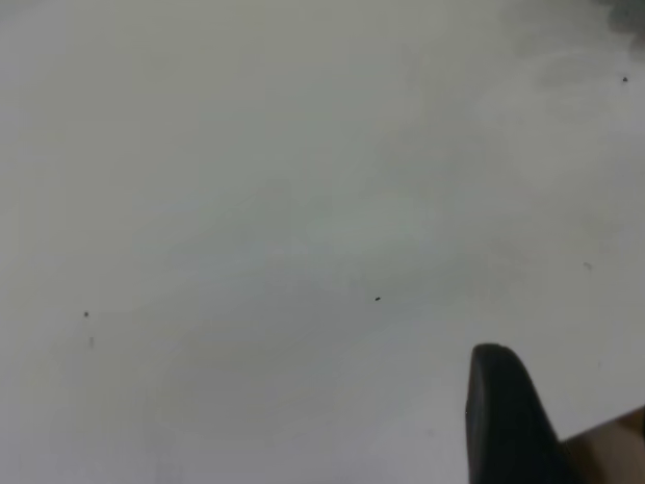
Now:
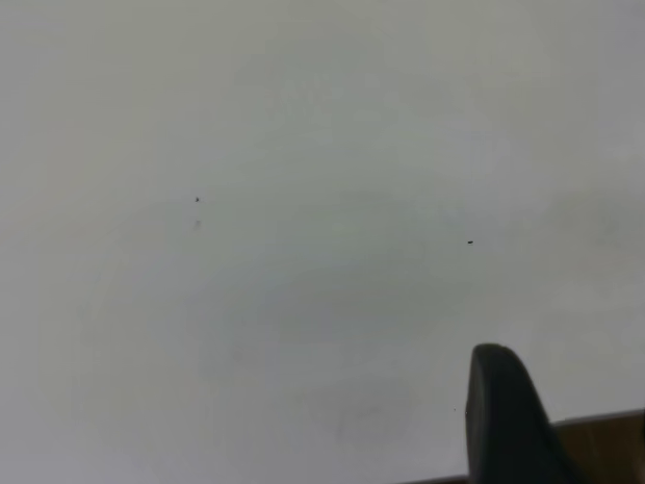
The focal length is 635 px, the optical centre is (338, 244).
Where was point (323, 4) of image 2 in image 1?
[183, 74]
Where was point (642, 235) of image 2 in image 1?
[539, 257]
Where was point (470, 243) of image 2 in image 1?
[380, 298]
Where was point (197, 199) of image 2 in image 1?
[85, 313]
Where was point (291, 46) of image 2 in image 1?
[158, 124]
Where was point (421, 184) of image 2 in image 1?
[320, 247]
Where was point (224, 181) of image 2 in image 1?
[114, 285]
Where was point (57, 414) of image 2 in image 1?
out of view
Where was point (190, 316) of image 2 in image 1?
[105, 444]
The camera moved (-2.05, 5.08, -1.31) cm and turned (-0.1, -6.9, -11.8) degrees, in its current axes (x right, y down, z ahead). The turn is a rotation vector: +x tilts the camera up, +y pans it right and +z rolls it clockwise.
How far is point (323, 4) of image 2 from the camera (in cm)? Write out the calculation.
Match in image 1: (183, 74)
Lens distortion: small
Without the rotation = (183, 74) rotated by (0.1, 6.9, 11.8) degrees = (299, 56)
Parallax in y = 56 - 4 = 52 px
Pixels from centre = 56 - 244 = -188 px
Depth = (focal length * move down - pixels from centre * move ahead) / parallax = (635 * 5.08 - (-188) * (-1.31)) / 52 = (3225.8 - 246.28) / 52 = 2979.52 / 52 = 57.3 cm
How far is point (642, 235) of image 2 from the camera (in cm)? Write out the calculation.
Match in image 1: (539, 257)
Lens distortion: small
Without the rotation = (539, 257) rotated by (0.1, 6.9, 11.8) degrees = (619, 307)
Parallax in y = 307 - 235 = 72 px
Pixels from centre = 307 - 244 = 63 px
Depth = (focal length * move down - pixels from centre * move ahead) / parallax = (635 * 5.08 - 63 * (-1.31)) / 72 = (3225.8 - (-82.53)) / 72 = 3308.33 / 72 = 45.9 cm
